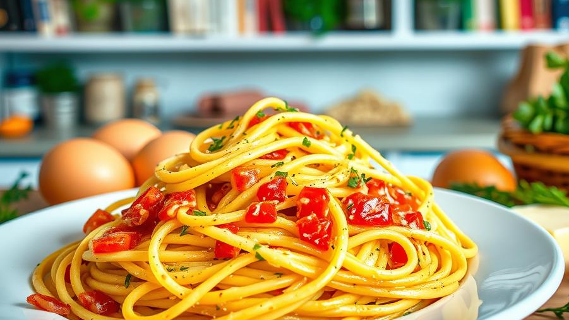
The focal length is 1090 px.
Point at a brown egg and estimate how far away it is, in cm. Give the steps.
Location: (83, 170)
Endpoints: (38, 175), (131, 166)
Apparent size = sqrt((131 - 38)**2 + (175 - 166)**2) = 93 px
Actual size ~ 5.3 cm
Distance = focal length * actual size / apparent size = 1090 * 5.3 / 93 = 62.1 cm
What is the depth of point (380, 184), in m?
0.51
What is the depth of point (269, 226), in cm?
46.7
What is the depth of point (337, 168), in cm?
50.4
